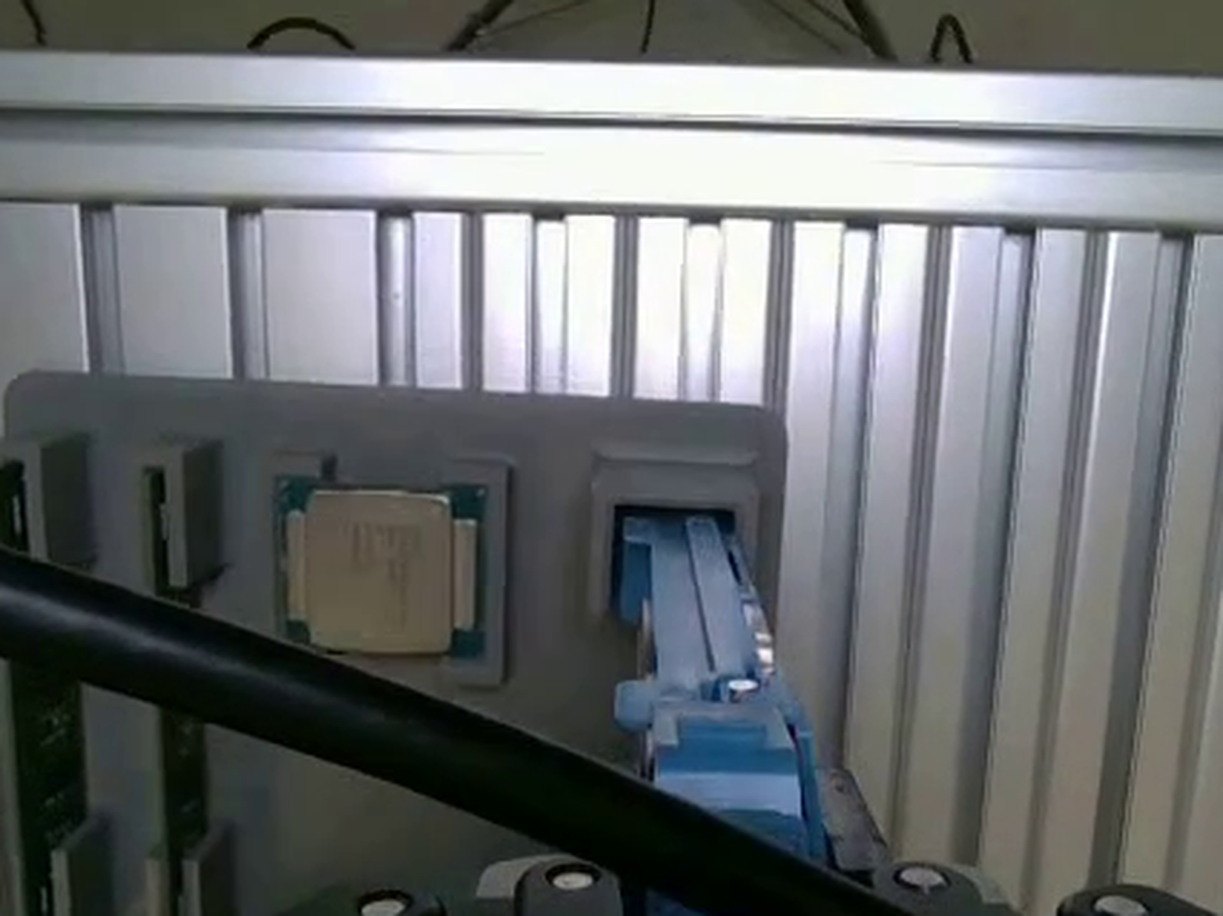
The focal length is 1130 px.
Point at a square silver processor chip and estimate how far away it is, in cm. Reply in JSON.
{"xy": [366, 549], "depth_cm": 28.6}
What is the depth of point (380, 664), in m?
0.30
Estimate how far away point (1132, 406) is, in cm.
29.4
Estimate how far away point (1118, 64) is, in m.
1.10
